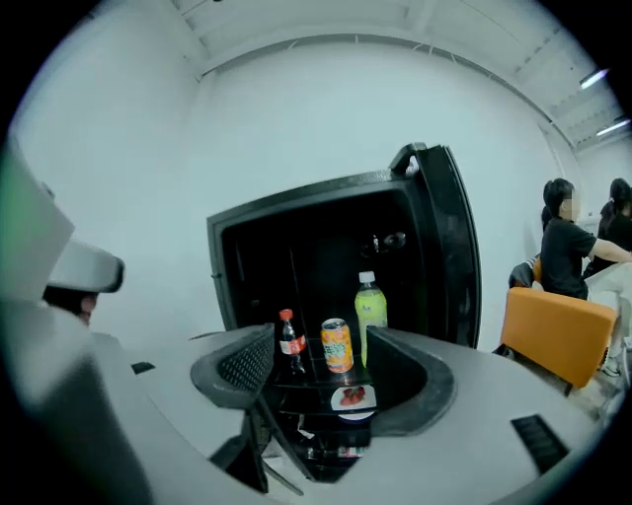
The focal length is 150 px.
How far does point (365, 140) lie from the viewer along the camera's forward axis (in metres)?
0.60

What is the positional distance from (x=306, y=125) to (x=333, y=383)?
100.5 centimetres

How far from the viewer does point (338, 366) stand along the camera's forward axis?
286 millimetres

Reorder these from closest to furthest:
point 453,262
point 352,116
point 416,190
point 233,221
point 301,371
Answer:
point 453,262 → point 416,190 → point 233,221 → point 301,371 → point 352,116

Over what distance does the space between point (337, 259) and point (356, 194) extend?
0.33m

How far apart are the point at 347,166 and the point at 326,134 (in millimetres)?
209

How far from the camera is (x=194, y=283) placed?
0.65 m

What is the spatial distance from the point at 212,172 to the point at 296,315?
850mm

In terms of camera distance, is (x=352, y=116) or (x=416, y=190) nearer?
(x=416, y=190)

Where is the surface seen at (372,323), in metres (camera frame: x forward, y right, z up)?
(0.266, 0.106, -0.137)

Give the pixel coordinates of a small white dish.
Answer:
[353, 397]

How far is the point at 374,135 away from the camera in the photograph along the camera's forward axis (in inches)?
23.49

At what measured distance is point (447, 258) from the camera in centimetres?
14.5

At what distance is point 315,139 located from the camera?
62.1 cm

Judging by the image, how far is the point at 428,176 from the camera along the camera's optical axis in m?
0.15

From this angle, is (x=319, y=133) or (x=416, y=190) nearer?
(x=416, y=190)

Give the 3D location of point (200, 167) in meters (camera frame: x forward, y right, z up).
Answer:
(0.669, -0.687, 0.502)

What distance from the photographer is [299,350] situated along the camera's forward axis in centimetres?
30.4
